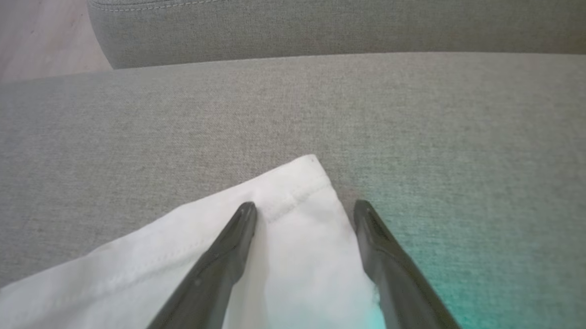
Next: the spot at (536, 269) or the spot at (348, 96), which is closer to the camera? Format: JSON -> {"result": "spot at (536, 269)"}
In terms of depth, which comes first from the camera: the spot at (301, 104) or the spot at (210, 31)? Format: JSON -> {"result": "spot at (301, 104)"}
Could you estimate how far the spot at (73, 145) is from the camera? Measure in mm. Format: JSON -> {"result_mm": 129}
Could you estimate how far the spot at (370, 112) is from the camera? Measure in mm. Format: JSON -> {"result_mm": 112}
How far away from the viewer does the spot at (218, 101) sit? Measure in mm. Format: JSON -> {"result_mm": 132}
